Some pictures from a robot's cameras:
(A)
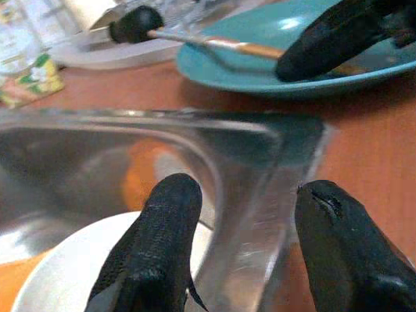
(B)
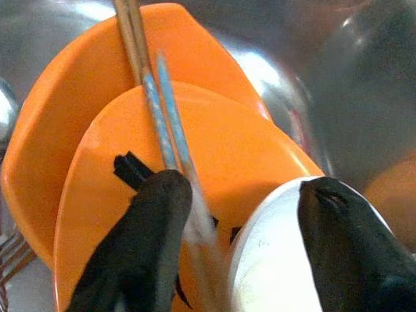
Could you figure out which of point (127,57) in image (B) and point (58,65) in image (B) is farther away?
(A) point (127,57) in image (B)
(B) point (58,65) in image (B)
A
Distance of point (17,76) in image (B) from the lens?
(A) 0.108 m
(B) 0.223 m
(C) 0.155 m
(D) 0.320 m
B
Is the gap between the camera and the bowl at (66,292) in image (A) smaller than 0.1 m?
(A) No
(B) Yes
A
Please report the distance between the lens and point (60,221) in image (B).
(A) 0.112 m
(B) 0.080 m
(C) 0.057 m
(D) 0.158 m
D
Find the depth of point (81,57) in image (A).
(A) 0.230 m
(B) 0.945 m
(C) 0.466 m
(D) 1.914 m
C
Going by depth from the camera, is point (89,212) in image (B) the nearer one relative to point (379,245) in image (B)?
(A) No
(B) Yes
A
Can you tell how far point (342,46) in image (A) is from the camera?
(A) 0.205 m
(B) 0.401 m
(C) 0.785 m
A
